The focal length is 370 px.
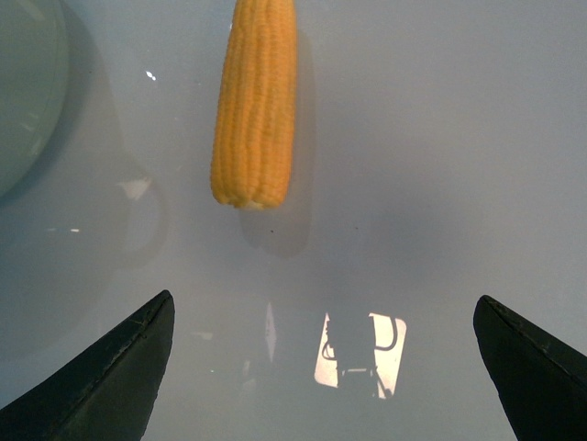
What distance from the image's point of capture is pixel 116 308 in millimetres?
272

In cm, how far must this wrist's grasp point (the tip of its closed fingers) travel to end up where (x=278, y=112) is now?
14.6

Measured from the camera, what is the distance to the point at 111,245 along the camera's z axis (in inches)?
10.71

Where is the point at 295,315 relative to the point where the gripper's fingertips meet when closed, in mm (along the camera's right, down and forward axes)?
(-7, 41, 154)

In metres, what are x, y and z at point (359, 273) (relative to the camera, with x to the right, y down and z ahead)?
(0.045, 0.033, 0.249)

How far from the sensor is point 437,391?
241 mm

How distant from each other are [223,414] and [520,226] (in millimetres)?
242

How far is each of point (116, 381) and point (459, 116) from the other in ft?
0.799

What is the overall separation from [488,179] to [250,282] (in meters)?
0.174

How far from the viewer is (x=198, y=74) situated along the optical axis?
0.260 m

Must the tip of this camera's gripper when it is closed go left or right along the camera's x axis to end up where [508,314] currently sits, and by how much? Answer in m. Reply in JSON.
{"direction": "right", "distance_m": 0.044}

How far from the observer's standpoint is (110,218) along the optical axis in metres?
0.272

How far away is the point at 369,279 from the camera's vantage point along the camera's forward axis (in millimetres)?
248

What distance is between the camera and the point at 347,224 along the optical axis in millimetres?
249

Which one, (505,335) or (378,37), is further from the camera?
(378,37)

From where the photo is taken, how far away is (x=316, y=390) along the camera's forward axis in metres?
0.253

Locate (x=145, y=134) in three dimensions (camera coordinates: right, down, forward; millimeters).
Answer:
(-109, -66, 267)

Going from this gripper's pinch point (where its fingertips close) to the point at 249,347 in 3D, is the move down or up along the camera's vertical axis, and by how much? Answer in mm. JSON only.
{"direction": "down", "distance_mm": 65}

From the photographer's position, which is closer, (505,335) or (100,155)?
(505,335)

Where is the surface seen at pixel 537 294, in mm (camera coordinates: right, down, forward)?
(157, 45, 234)

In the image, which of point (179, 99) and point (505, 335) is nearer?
point (505, 335)

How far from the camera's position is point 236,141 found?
8.38 inches

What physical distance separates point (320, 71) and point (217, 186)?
106mm

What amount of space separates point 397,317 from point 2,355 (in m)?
0.302

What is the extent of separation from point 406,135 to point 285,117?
8.4cm
